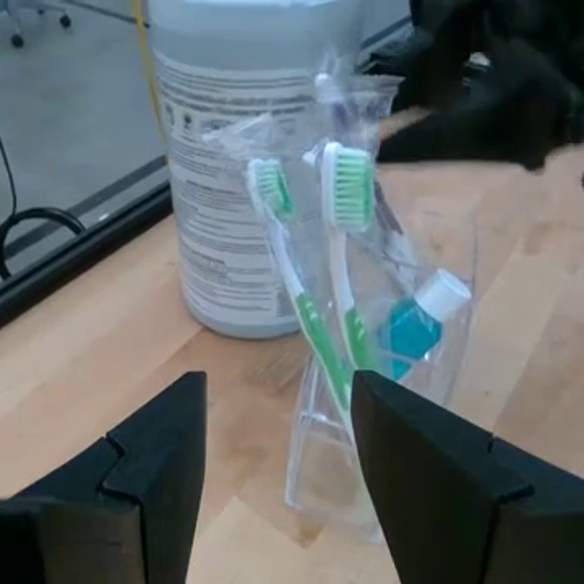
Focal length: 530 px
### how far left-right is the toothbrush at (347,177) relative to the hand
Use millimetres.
27mm right

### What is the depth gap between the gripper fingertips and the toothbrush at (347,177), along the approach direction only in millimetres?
About 71mm

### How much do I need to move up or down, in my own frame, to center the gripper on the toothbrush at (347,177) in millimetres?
34mm up

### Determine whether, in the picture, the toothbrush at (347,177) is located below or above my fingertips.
Above

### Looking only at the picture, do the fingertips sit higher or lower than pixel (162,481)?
Higher

